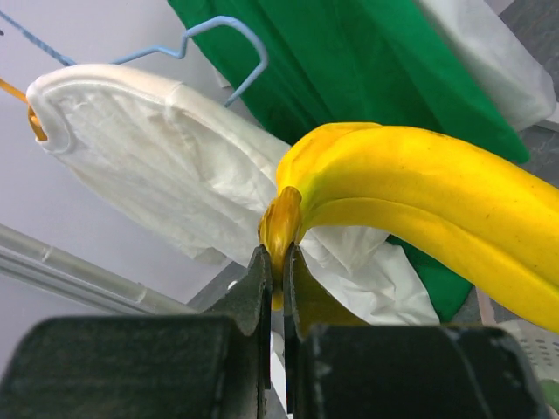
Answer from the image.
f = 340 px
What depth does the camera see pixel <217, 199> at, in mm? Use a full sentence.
Pixel <217, 199> appears at a camera distance of 319 mm.

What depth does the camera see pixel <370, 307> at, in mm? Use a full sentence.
Pixel <370, 307> appears at a camera distance of 435 mm.

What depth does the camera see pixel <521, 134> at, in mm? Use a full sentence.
Pixel <521, 134> appears at a camera distance of 486 mm.

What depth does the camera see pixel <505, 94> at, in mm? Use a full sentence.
Pixel <505, 94> appears at a camera distance of 225 mm.

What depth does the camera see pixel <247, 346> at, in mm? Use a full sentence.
Pixel <247, 346> appears at a camera distance of 46 mm.

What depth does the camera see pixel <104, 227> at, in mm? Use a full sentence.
Pixel <104, 227> appears at a camera distance of 716 mm.

